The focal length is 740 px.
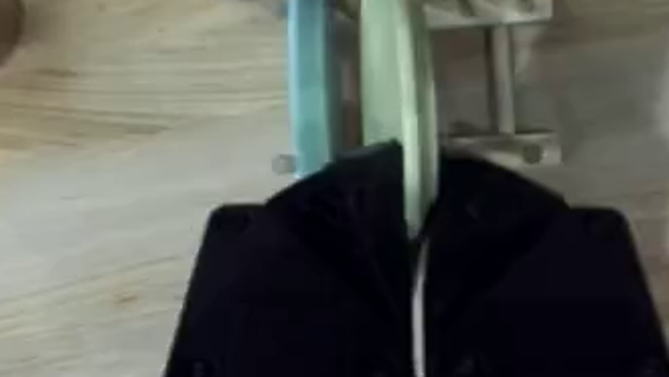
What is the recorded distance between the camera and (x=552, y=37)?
0.339m

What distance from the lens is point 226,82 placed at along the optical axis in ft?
1.255

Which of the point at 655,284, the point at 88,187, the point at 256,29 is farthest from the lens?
the point at 88,187

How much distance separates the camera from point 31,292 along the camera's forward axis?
1.370 ft

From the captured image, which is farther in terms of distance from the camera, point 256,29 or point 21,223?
point 21,223

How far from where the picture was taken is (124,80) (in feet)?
1.301

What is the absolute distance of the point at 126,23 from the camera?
0.394 metres

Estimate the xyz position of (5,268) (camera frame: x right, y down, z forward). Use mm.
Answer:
(-173, 41, 421)

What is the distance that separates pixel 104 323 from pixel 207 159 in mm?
102

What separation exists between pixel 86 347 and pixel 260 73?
170 millimetres

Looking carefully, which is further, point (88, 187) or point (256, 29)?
point (88, 187)

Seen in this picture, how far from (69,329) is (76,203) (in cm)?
6.6

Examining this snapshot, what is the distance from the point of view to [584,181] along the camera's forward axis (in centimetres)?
34.0

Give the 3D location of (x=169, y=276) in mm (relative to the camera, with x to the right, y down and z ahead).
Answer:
(-83, 44, 397)

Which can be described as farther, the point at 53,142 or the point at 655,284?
the point at 53,142

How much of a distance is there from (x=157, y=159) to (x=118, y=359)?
10.6cm

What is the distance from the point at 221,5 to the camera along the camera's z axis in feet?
1.248

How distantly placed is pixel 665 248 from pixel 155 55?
0.270m

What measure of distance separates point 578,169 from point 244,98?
169 millimetres

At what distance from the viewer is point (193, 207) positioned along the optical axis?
391mm

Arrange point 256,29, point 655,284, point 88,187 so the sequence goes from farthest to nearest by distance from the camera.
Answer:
1. point 88,187
2. point 256,29
3. point 655,284

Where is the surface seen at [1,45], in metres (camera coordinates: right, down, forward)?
(-0.173, -0.076, 0.401)

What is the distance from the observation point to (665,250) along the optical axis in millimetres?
333
